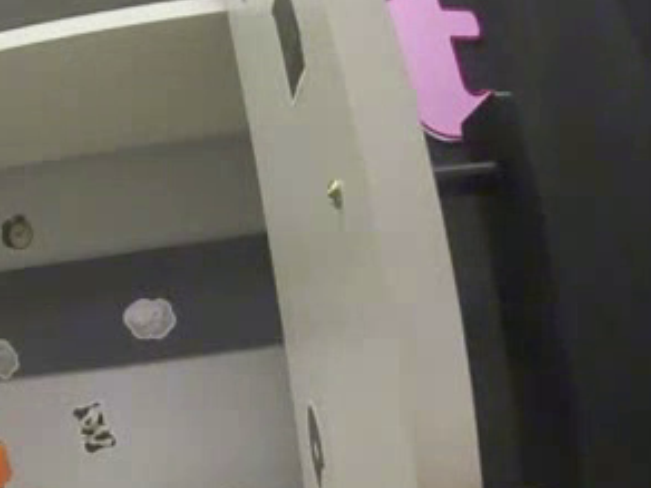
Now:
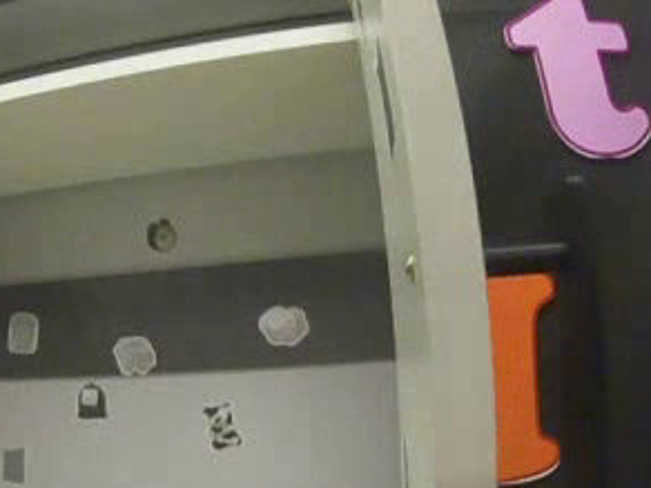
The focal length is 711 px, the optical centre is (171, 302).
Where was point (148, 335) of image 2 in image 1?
[8, 337]
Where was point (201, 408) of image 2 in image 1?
[70, 411]
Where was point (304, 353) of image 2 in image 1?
[173, 346]
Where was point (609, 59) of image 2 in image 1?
[462, 45]
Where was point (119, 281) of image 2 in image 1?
out of view
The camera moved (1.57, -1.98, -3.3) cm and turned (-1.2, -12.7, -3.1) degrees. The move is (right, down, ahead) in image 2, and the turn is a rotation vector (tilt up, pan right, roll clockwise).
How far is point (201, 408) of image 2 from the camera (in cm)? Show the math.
Same point in image 1: (70, 411)
Lens distortion: too large to triangulate
Depth ≈ 75.5 cm
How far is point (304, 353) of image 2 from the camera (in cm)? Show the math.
Same point in image 1: (173, 346)
Lens distortion: too large to triangulate
Depth ≈ 72.6 cm
